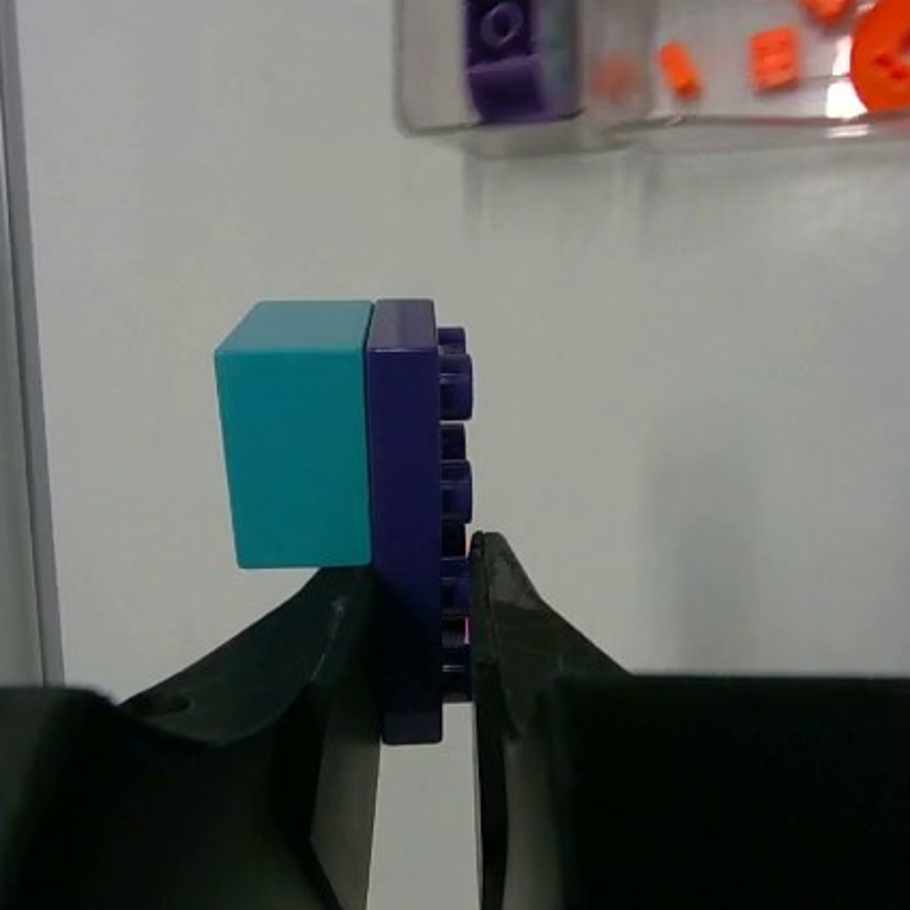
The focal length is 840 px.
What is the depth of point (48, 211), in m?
0.49
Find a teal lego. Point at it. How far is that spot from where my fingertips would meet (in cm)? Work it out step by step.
Where the fingertips would meet: pixel (427, 552), depth: about 14.9 cm
Teal lego: pixel (290, 363), depth: about 11.1 cm
Ahead = object depth - fingertip depth = 11.1 - 14.9 = -3.8 cm
Right of the fingertips: about -1.7 cm
Down from the fingertips: about -2.9 cm
Distance = sqrt(ahead^2 + right^2 + down^2) = sqrt((-3.8)^2 + (-1.7)^2 + (-2.9)^2) = 5.1 cm
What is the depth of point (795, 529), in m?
0.32
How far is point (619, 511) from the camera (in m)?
0.36
